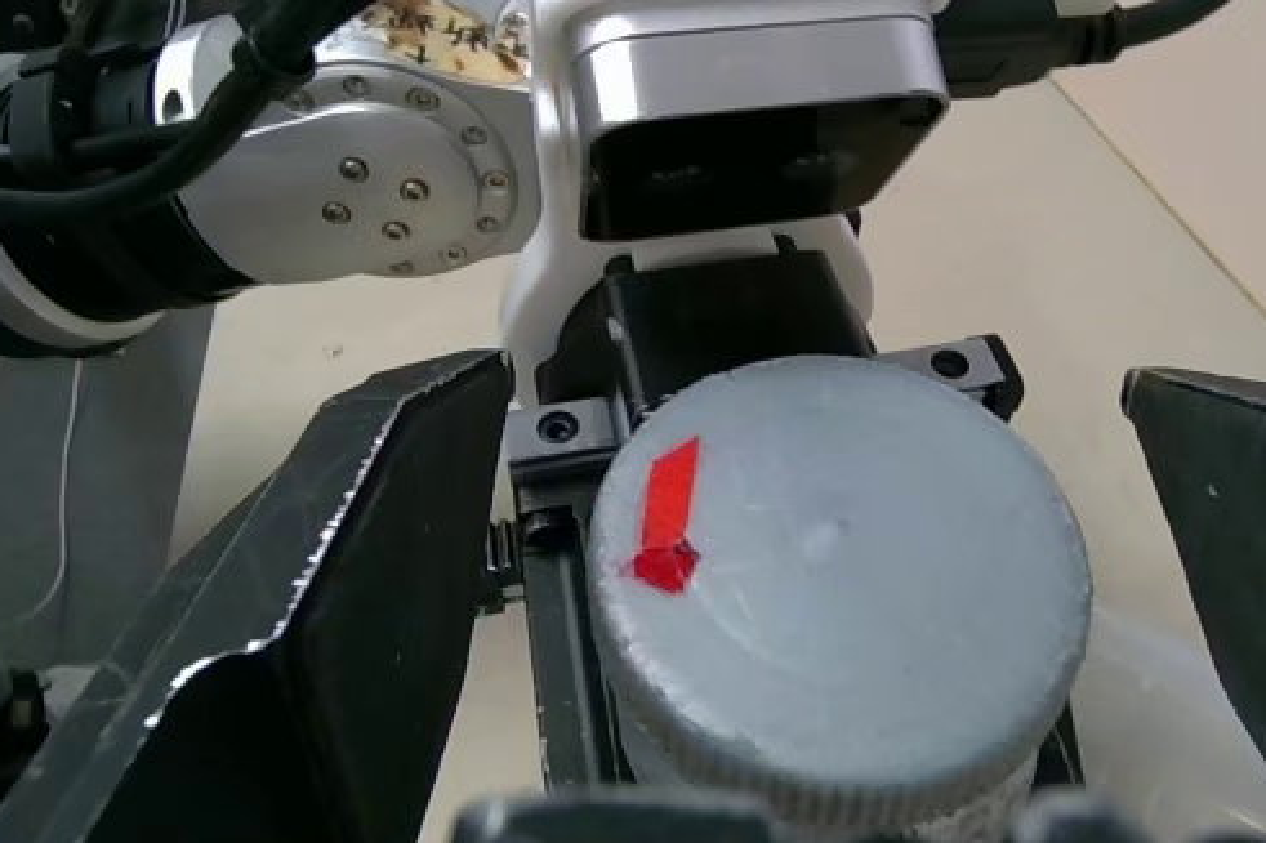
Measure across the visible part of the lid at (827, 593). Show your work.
Real span ~ 4.6 cm
Edges: (594, 514), (1075, 677)
Span in the image = sqrt((1075 - 594)**2 + (677 - 514)**2) = 508 px
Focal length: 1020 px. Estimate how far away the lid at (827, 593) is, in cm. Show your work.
Depth = focal length * real span / span in the image = 1020 * 4.6 / 508 = 9.2 cm
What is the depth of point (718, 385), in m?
0.108
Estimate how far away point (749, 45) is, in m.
0.104
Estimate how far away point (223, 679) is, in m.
0.056
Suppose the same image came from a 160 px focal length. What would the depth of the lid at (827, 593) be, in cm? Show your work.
Depth = focal length * real span / span in the image = 160 * 4.6 / 508 = 1.4 cm
